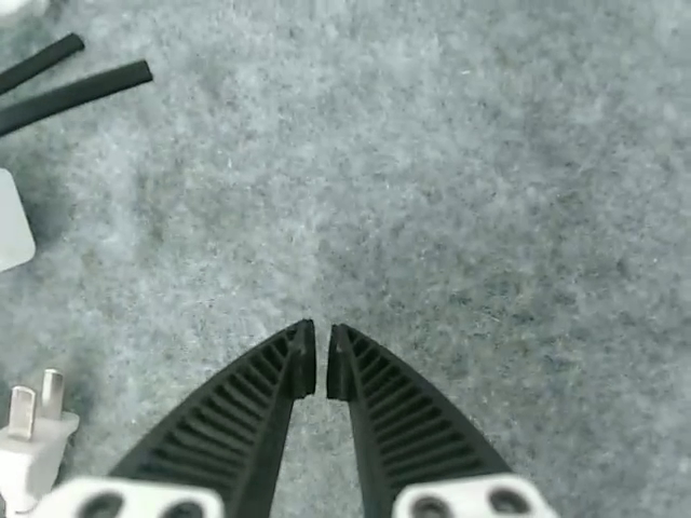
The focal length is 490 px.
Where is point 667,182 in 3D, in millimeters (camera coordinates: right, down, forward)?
(105, -23, 157)

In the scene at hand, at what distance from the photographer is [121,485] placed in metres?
0.073

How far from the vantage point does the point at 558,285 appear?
15.7 centimetres

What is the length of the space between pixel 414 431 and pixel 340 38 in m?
0.131

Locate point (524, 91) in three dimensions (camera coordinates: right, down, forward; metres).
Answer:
(0.061, -0.054, 0.162)

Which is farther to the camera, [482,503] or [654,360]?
[654,360]

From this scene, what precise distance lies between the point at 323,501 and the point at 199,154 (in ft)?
0.393

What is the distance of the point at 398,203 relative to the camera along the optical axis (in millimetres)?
162

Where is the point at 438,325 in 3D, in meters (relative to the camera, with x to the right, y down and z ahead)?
(0.032, 0.023, 0.158)

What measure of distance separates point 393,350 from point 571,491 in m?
0.069

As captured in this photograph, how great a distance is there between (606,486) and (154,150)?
0.181 m

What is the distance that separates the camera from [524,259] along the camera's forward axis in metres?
0.158

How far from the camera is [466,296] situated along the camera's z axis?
15.8 centimetres

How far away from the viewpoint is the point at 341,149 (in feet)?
0.539

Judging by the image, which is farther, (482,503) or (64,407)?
(64,407)

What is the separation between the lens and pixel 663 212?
0.513 feet

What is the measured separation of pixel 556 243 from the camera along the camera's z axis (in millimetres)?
158

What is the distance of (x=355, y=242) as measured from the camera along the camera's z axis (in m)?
0.162

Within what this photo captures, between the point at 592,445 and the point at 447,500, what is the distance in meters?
0.103

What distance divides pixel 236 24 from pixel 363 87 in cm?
4.9
